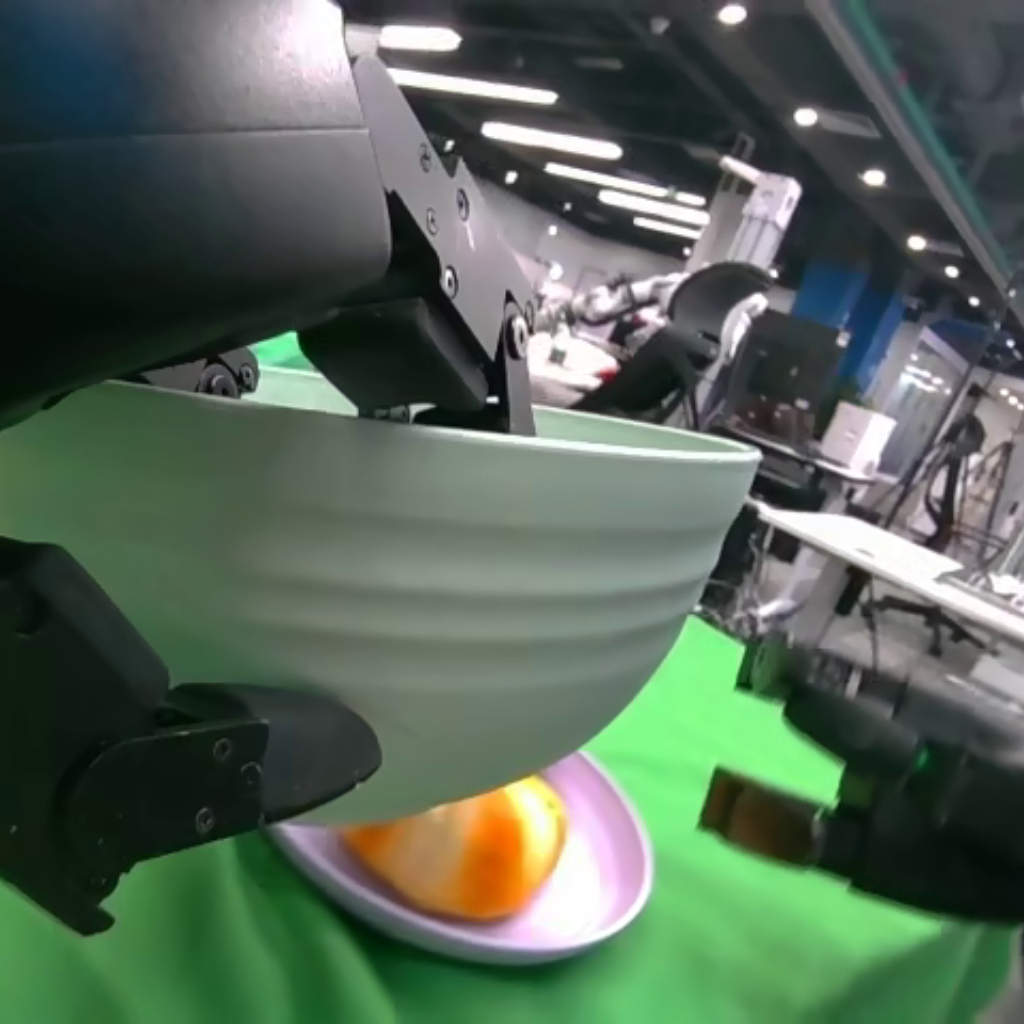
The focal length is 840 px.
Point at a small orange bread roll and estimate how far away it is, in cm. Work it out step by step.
Position in the image: (472, 858)
Endpoints: (387, 884), (565, 834)
Span in the image = sqrt((565 - 387)^2 + (884 - 834)^2) = 185 px
Physical span: about 8.1 cm
Depth = focal length * physical span / span in the image = 840 * 8.1 / 185 = 36.8 cm
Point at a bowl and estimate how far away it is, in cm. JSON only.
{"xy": [483, 592], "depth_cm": 10.3}
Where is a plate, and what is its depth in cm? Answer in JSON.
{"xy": [596, 890], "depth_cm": 38.0}
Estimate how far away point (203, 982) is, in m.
0.274
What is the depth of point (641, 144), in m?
4.781
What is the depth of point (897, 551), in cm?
196.8
